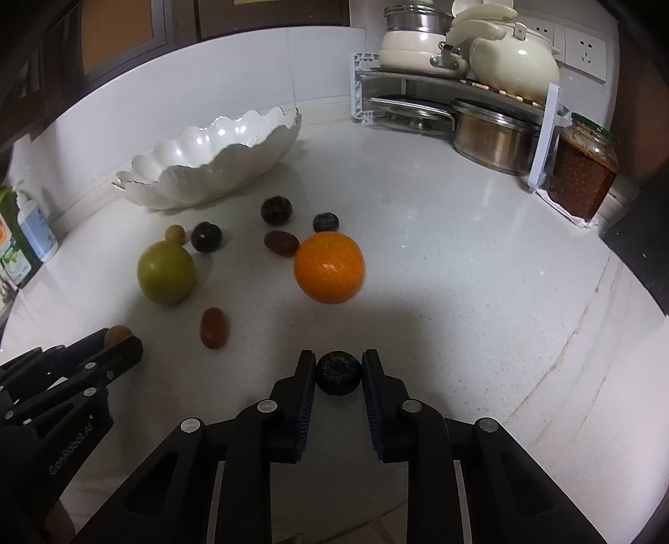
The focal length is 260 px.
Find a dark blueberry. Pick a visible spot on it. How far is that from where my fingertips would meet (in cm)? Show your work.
Where the fingertips would meet: pixel (340, 358), depth: about 12.9 cm
Dark blueberry: pixel (339, 373), depth: about 11.3 cm
Forward = object depth - fingertip depth = 11.3 - 12.9 = -1.6 cm
Right of the fingertips: about -0.1 cm
Down from the fingertips: about 0.3 cm
Total distance = sqrt(forward^2 + right^2 + down^2) = sqrt((-1.6)^2 + (-0.1)^2 + 0.3^2) = 1.6 cm
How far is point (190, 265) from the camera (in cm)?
16.9
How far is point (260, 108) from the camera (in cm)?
42.0
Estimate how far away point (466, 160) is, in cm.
34.3
